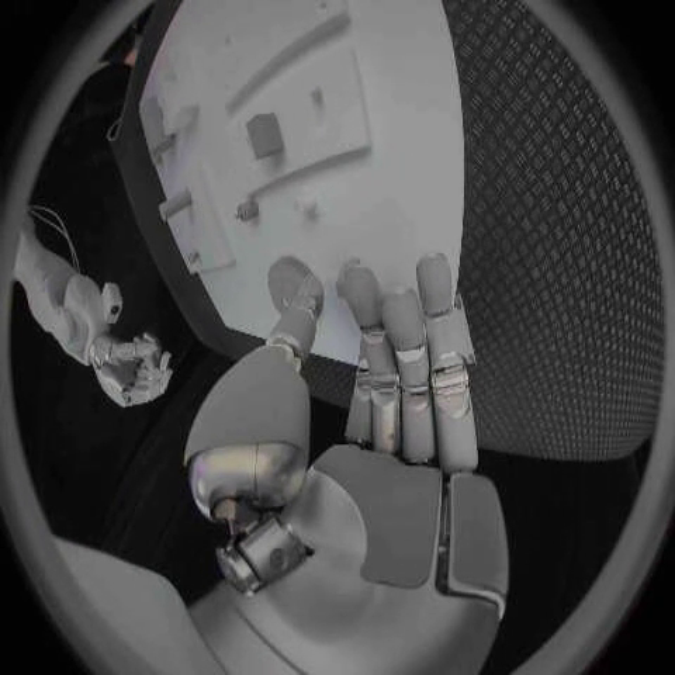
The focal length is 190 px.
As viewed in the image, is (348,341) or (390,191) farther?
(348,341)

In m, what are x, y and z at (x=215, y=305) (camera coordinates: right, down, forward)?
(-0.244, -0.050, 0.328)

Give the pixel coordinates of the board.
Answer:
(408,86)

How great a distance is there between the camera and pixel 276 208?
14.7 centimetres

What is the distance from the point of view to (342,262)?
151 mm

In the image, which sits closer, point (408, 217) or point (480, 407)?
point (408, 217)

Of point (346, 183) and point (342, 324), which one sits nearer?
point (346, 183)

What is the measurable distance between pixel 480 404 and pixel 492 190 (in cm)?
17.1

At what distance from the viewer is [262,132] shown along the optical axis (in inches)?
3.45

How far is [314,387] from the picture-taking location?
0.32 m

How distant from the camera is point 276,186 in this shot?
134 millimetres

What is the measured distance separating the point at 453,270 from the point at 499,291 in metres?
0.04

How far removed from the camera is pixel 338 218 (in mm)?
131

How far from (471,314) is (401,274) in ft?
0.20

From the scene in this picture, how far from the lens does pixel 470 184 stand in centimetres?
8.2

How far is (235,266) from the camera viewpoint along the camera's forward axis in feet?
0.72

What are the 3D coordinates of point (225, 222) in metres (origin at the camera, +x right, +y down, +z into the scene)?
(-0.131, -0.104, 0.181)

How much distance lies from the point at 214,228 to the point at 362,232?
6.82 inches
